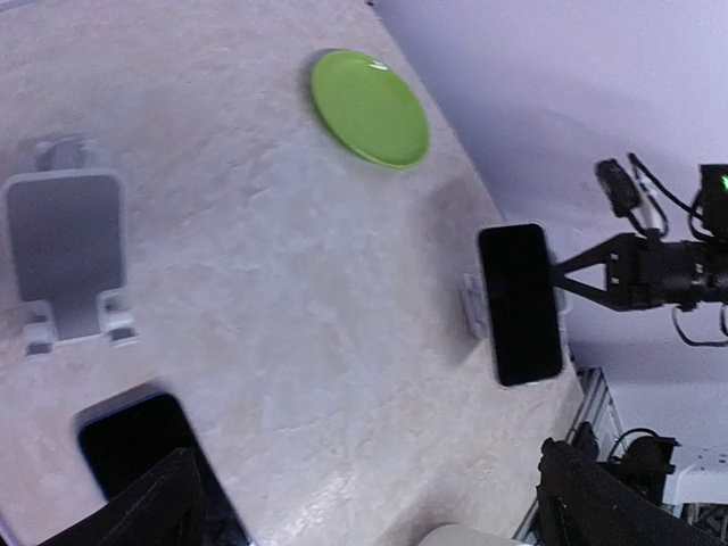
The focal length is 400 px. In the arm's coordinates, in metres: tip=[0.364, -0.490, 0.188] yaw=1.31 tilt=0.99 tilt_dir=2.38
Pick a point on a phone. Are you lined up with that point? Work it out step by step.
Phone: pixel (514, 253)
Going straight down, the gripper lands at: (206, 438)
Error right in the image ≈ 0.239 m
Error up in the image ≈ 0.155 m
Image right, in the arm's axes = (cos(yaw), sin(yaw)) = (cos(1.31), sin(1.31)) = (0.258, 0.966)
Image up, in the arm's axes = (-sin(yaw), cos(yaw)) = (-0.966, 0.258)
Move = error right × image right + error up × image up = 0.239 × (0.258, 0.966) + 0.155 × (-0.966, 0.258) = (-0.088, 0.271) m
Target = tip + move = (0.364, -0.490) + (-0.088, 0.271) = (0.276, -0.219) m
Distance to move = √((-0.088)² + 0.271²) = 0.285 m
Lined up (within 0.02 m)? 0.285 ≥ 0.02, so no
